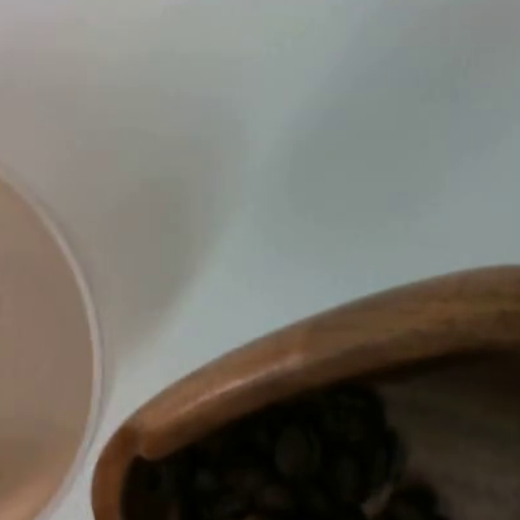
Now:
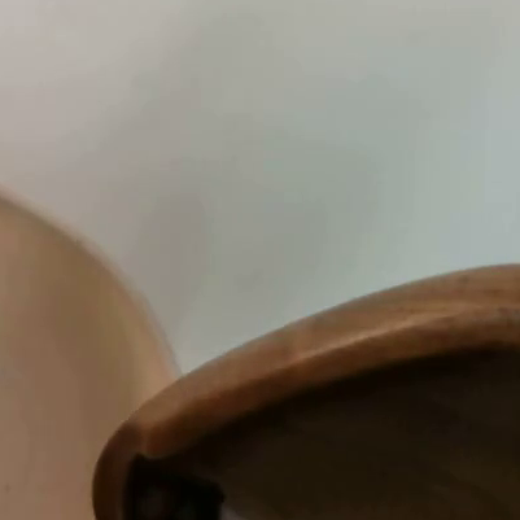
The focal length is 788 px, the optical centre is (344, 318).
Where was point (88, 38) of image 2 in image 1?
out of view
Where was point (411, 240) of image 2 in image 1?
[444, 92]
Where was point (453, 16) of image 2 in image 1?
out of view
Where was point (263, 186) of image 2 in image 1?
[275, 60]
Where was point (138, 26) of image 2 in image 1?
out of view
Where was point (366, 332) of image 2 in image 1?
moved
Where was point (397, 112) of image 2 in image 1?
out of view
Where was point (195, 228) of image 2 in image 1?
[210, 116]
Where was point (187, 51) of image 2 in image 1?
out of view
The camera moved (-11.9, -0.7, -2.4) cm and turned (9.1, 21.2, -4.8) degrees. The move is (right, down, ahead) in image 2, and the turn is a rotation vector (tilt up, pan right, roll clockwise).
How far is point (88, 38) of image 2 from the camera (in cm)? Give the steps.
In image 1: out of view, so can't triangulate
Depth ≈ 34.7 cm
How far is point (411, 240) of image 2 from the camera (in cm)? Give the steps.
In image 1: (444, 92)
Lens distortion: small
With the camera's turn undone = (444, 92) rotated by (-9.1, -21.2, 4.8) degrees = (163, 218)
Disparity in x = 163 - 411 = -248 px
Pixels from centre = 163 - 344 = -181 px
Depth = (focal length * move right - pixels from centre * move ahead) / disparity = (788 * (-11.9) - (-181) * (-2.4)) / (-248) = (-9377.2 - 434.4) / (-248) = -9811.6 / (-248) = 39.6 cm
